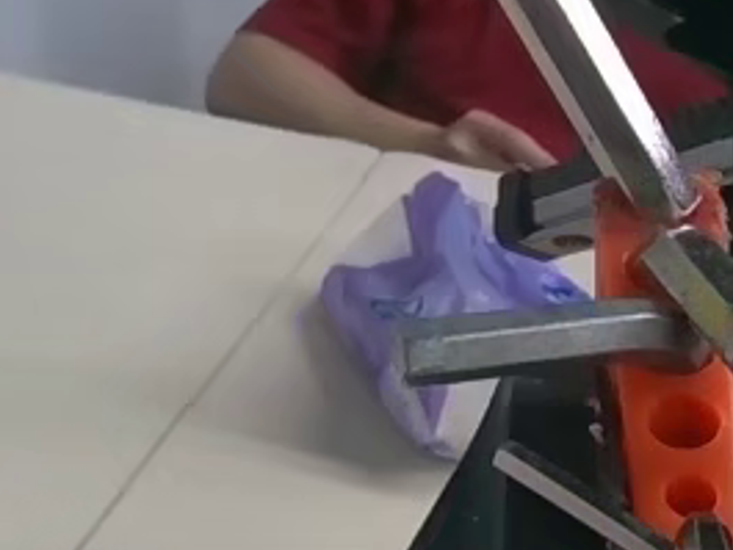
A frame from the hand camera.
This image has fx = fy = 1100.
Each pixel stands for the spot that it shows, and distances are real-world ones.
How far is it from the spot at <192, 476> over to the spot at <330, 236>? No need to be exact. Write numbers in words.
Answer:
Twenty centimetres.
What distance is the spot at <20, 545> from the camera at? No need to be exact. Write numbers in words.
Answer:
Thirty-two centimetres.
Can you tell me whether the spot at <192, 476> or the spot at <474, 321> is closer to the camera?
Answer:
The spot at <474, 321>.
